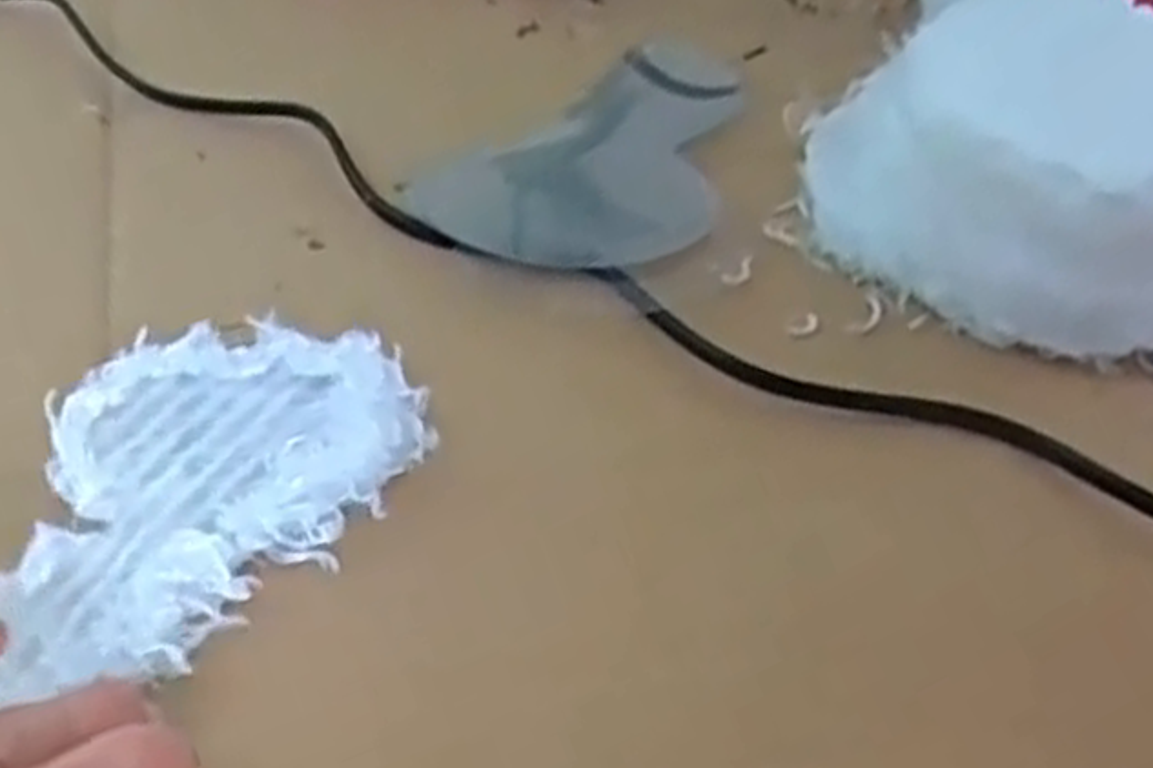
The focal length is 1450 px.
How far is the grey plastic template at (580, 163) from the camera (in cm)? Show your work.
Edge pixels: (447, 234), (731, 66)
Real span ≈ 9.6 cm
Span in the image = √((731 - 447)² + (234 - 66)²) = 330 px
Depth = focal length · real span / span in the image = 1450 · 9.6 / 330 = 42.2 cm
